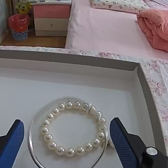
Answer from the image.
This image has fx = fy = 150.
Between the nightstand near (x=51, y=18) and the pink bed near (x=105, y=26), the greater distance from the camera belongs to the nightstand.
Judging by eye, the red-lined bin near (x=18, y=26) is one hundred sixty-one centimetres from the camera.
Of point (x=85, y=20) and the white tray near (x=142, y=79), the one sitting further away is point (x=85, y=20).
The depth of point (x=115, y=17) is one hundred thirty-two centimetres.
The white tray near (x=142, y=79) and the nightstand near (x=51, y=18) are one hundred seventy-four centimetres apart.
In camera coordinates, point (x=112, y=28) has a depth of one hundred twelve centimetres.
Point (x=19, y=22) is at a depth of one hundred fifty-nine centimetres.
From the lens, point (x=19, y=21) is about one hundred fifty-nine centimetres away.
